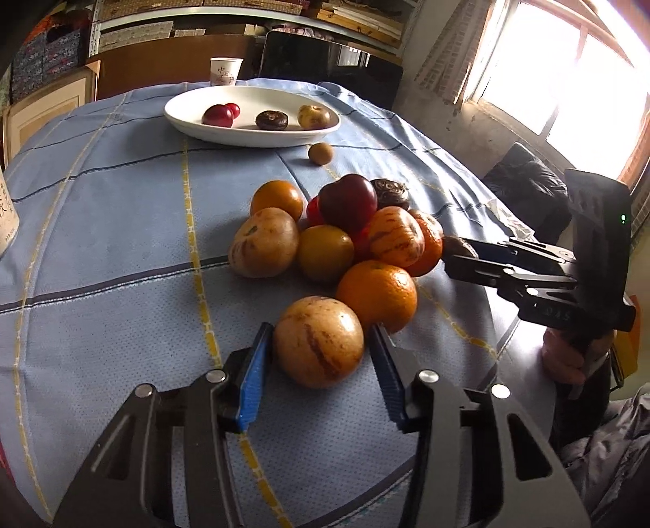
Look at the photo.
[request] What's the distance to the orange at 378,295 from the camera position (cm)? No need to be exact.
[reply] 12 cm
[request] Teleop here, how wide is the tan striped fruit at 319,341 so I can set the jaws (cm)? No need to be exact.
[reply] 4 cm
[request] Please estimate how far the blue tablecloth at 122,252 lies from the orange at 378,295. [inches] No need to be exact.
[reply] 7 in
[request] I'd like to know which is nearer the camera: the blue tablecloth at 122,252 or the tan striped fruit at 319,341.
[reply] the tan striped fruit
